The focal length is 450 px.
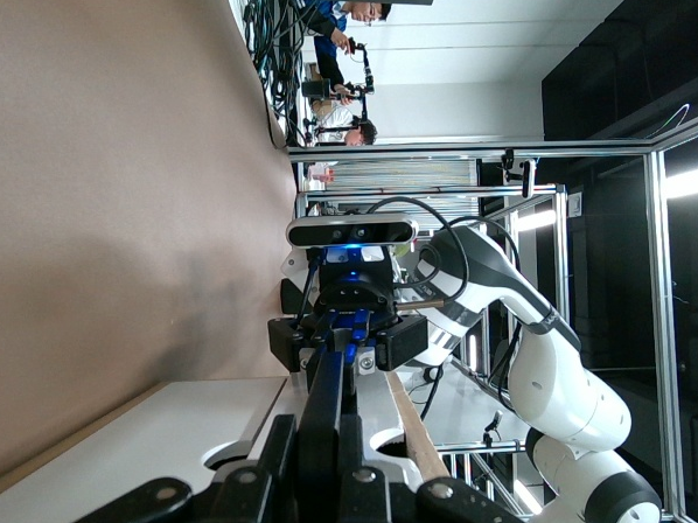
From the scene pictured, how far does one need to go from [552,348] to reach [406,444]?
17.31 inches

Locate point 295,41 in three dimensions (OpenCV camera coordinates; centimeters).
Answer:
(-13.7, -56.8, 117.3)

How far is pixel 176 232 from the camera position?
0.460m

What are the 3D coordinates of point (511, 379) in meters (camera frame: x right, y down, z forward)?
(0.235, 0.171, 0.651)

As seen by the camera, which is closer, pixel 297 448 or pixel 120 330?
pixel 297 448

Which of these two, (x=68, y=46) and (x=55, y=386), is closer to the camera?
(x=55, y=386)

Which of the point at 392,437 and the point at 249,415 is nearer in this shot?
the point at 392,437

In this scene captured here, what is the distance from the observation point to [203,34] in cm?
56.9

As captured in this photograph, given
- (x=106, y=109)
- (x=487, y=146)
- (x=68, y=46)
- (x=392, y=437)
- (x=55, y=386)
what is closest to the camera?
(x=392, y=437)

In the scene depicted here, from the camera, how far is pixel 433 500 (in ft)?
0.345

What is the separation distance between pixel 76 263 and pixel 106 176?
0.244ft

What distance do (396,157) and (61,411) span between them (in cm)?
129.2

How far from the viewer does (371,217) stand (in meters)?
0.362

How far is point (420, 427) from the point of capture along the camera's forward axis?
0.768ft

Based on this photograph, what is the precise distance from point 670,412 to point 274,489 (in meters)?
1.591

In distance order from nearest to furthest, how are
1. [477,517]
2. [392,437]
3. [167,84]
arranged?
1. [477,517]
2. [392,437]
3. [167,84]

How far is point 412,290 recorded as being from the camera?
53.2 cm

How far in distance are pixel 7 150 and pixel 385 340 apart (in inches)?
9.38

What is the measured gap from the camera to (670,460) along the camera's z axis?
4.306 feet

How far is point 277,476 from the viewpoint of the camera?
121 mm

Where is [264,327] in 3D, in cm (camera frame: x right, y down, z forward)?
(-17.1, 13.3, 91.1)

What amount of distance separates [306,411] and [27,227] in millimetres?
193

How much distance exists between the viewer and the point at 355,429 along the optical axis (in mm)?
147
